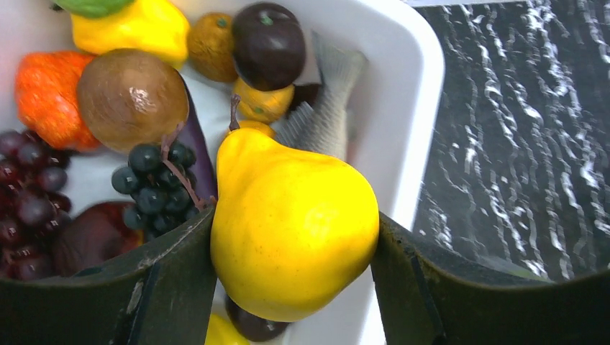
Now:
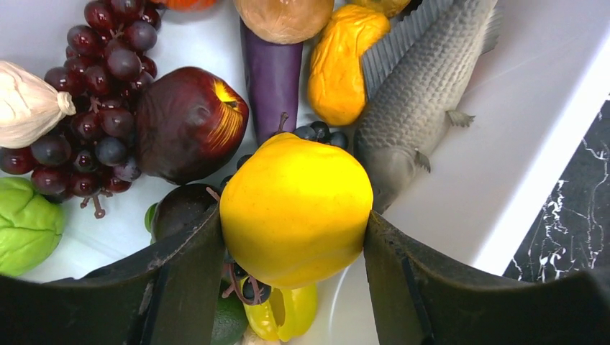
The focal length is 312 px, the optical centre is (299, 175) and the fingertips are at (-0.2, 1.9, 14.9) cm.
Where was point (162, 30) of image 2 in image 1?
[72, 166]
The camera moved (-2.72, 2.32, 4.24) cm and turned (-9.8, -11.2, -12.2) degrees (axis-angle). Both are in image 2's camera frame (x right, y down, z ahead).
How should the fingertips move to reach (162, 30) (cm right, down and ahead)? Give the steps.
In image 1: (72, 166)
Lens distortion: small
Corrected for the turn = (72, 166) rotated by (9.8, 11.2, 12.2) degrees = (161, 78)
Parallax in y = 78 - 30 = 48 px
Pixels from centre = 78 - 175 = -97 px
Depth = (focal length * move down - pixels from centre * move ahead) / parallax = (312 * 2.32 - (-97) * 4.24) / 48 = (723.84 - (-411.28)) / 48 = 1135.12 / 48 = 23.6 cm
Right of the camera ≈ -10.5 cm
Down from the camera ≈ -11.1 cm
Offset = (right, down, depth) - fingertips = (-10.5, -11.1, 23.6) - (-0.2, 1.9, 14.9) = (-10.3, -13.0, 8.7) cm
Is that point where the fingertips would close? no
